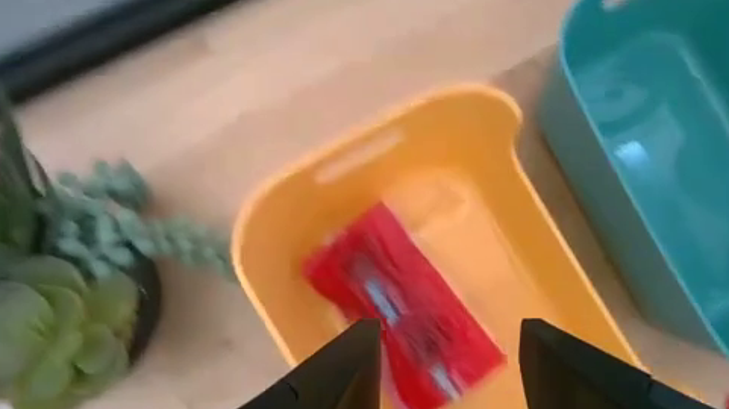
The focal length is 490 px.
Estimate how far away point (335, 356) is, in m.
0.085
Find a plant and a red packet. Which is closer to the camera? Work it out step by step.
Plant: at (32, 267), depth: about 19.9 cm
Red packet: at (403, 308), depth: about 26.3 cm
Comparison: 19.9 < 26.3
Closer: plant
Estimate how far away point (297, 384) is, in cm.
7.3
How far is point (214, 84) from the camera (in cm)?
28.9
